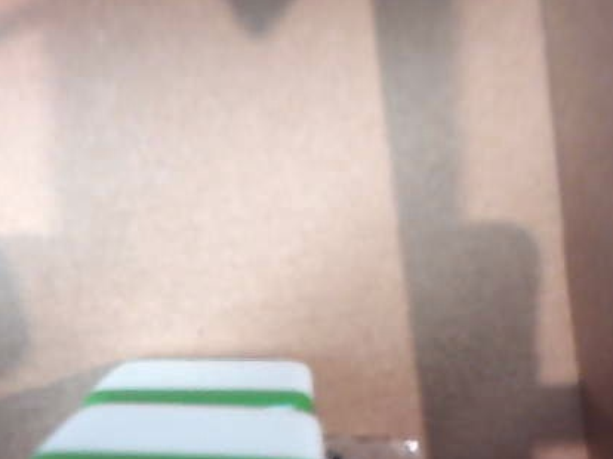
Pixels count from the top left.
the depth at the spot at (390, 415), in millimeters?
118
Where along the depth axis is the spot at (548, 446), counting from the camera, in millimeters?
121
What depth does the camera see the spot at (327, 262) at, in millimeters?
114
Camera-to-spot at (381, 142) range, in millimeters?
113
